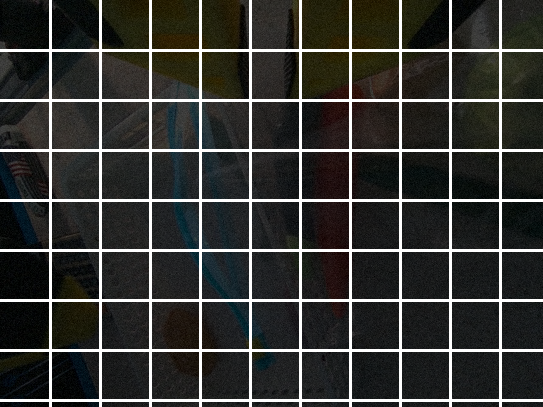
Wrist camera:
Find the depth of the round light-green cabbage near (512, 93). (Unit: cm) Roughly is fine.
19
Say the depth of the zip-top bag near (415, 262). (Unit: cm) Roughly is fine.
29
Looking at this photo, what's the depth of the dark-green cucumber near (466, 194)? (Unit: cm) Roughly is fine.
26
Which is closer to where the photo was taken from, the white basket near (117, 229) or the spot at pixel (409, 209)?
spot at pixel (409, 209)
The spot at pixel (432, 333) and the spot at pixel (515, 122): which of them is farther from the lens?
spot at pixel (432, 333)
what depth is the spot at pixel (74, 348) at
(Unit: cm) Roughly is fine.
64
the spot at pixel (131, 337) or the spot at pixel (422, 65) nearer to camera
spot at pixel (422, 65)
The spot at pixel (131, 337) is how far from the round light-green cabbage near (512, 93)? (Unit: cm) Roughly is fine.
44
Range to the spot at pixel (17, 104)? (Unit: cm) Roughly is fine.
56
